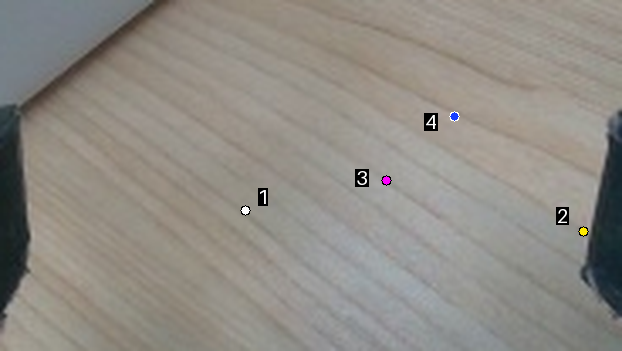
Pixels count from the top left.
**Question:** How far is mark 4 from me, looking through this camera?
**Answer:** roughly 17.1 cm

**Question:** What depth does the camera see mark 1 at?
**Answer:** roughly 15.5 cm

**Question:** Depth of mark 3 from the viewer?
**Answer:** roughly 16.0 cm

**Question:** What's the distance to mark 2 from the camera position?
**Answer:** roughly 15.2 cm

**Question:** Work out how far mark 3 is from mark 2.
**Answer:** roughly 3.9 cm

